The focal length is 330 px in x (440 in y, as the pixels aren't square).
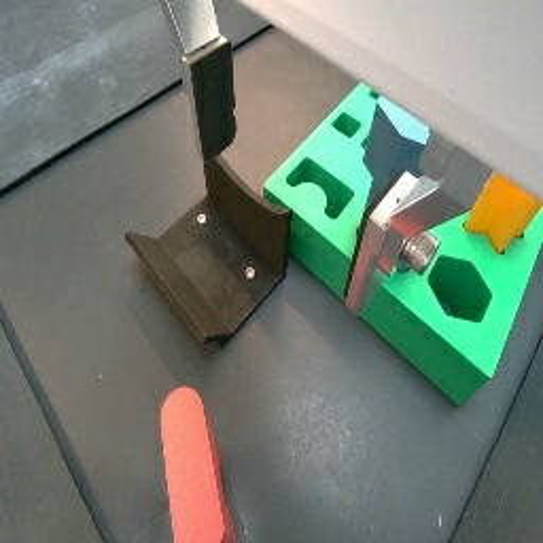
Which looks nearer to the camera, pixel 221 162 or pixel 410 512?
pixel 410 512

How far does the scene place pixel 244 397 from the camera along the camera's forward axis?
28.7cm

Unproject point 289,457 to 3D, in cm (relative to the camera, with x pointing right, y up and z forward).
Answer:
(2.0, -11.3, 26.7)

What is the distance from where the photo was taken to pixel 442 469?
26.4cm

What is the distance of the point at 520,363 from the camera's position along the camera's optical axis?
30.4 cm

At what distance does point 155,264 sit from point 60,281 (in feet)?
0.367

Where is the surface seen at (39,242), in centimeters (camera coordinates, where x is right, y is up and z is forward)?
(-24.6, 2.3, 35.7)

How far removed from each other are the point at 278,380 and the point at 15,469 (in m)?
0.200

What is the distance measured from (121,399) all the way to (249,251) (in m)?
0.159

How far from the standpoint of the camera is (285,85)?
1.616 feet

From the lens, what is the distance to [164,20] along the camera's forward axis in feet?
1.551

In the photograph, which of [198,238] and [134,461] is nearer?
[134,461]

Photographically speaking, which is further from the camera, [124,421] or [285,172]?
[285,172]

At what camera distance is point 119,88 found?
0.443 m

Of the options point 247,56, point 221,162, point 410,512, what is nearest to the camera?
point 410,512

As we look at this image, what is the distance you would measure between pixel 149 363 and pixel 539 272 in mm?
406

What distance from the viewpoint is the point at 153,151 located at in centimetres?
42.4

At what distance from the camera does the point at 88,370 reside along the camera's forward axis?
296mm

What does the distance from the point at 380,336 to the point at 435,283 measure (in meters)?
0.067

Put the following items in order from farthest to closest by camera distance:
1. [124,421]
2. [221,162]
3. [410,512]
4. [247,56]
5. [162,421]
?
[247,56]
[221,162]
[124,421]
[410,512]
[162,421]

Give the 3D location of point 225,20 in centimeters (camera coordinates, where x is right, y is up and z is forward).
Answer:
(-6.3, 29.9, 52.1)

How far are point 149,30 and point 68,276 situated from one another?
289 millimetres

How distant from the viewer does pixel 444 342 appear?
0.261m
